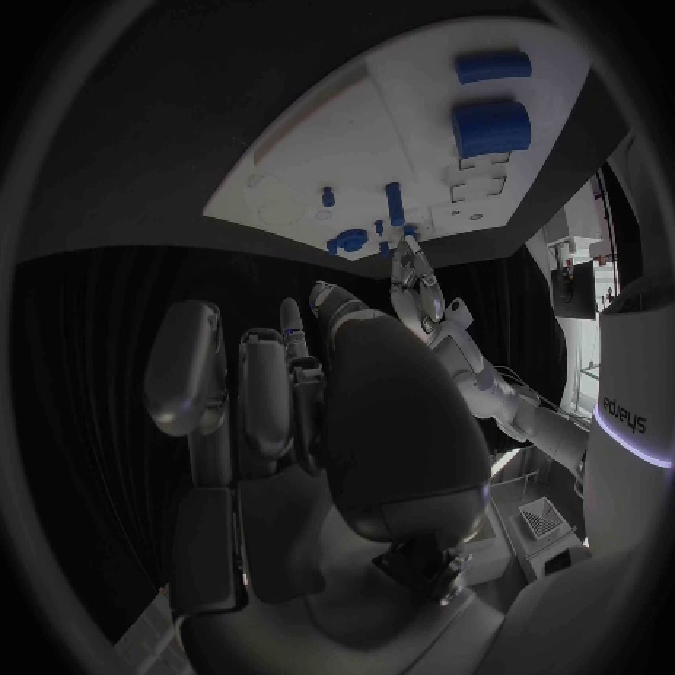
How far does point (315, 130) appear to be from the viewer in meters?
0.113

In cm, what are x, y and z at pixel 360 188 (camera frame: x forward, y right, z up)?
(19.3, 2.6, 13.2)

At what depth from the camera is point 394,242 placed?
0.409 metres

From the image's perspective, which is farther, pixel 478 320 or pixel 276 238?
pixel 478 320

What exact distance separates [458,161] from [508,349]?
1317 millimetres

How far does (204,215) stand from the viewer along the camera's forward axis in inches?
7.74

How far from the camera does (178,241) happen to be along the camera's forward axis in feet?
0.767

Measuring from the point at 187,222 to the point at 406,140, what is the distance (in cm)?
27.4

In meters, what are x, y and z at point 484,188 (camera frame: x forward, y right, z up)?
(0.168, 0.174, 0.141)

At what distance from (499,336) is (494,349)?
80 mm

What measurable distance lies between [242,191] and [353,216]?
0.167 metres

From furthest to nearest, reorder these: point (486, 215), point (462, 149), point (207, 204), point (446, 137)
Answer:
point (486, 215)
point (207, 204)
point (446, 137)
point (462, 149)

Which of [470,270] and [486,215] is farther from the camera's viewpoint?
[470,270]

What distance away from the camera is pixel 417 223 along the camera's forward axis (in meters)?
0.307

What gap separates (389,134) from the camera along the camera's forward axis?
4.79 inches

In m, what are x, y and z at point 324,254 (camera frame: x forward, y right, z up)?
(0.450, -0.031, 0.159)

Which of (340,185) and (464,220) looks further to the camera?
(464,220)

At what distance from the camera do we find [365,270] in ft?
2.151

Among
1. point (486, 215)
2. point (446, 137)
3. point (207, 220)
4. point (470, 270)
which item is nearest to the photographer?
point (446, 137)

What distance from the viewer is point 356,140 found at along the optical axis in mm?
127

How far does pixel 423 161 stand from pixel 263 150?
15.9cm

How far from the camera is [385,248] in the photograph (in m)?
0.403

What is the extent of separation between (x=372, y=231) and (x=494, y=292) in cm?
123.6
